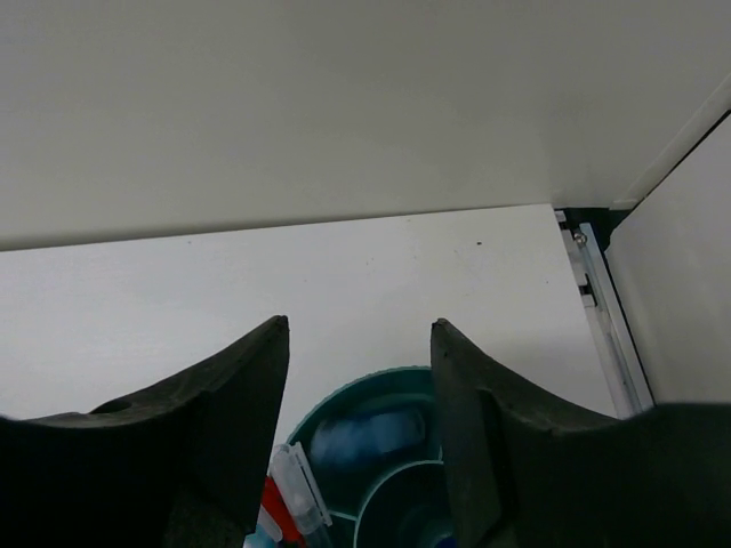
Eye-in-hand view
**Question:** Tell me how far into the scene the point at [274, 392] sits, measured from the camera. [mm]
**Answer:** 132

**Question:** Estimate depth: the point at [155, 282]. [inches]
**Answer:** 13.1

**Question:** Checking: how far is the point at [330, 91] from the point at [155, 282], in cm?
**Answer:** 20.2

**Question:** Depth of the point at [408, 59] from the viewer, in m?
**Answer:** 0.216

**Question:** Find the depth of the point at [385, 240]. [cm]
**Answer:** 35.3

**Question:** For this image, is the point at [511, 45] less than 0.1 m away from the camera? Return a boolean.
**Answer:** false

